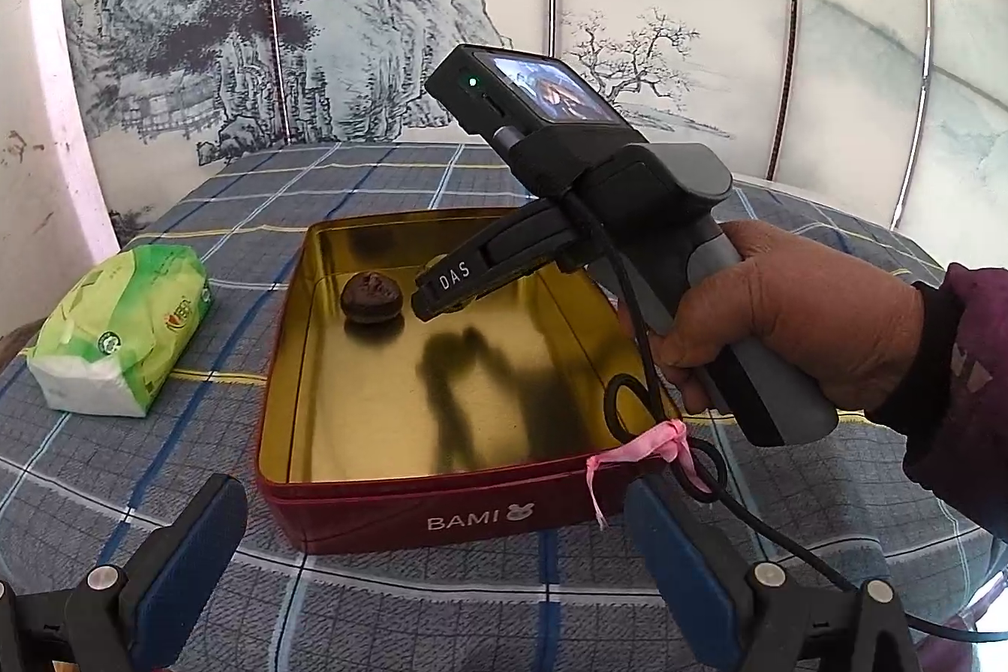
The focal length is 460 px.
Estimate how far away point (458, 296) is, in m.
0.185
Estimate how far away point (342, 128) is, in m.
0.783
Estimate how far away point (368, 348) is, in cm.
29.5
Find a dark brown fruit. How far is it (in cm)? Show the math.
Position in the image: (371, 297)
Edge pixels: (371, 271), (371, 323)
Size in pixels = 323 − 271 = 52 px
Physical size ≈ 3.5 cm
Distance = focal length × physical size ÷ size in pixels = 460 × 3.5 ÷ 52 = 31.0 cm
